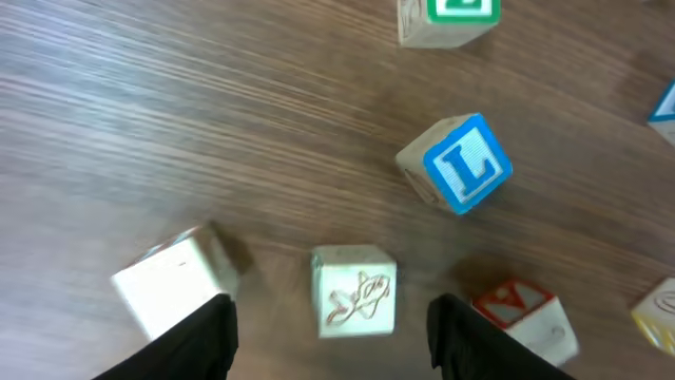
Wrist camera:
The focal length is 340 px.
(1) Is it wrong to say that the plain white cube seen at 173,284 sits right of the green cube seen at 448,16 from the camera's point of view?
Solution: Yes
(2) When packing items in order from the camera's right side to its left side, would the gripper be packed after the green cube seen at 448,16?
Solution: Yes
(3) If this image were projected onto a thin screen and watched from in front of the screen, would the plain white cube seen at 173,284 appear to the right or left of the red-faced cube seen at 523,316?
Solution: Left
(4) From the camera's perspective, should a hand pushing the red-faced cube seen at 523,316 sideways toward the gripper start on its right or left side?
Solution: Right
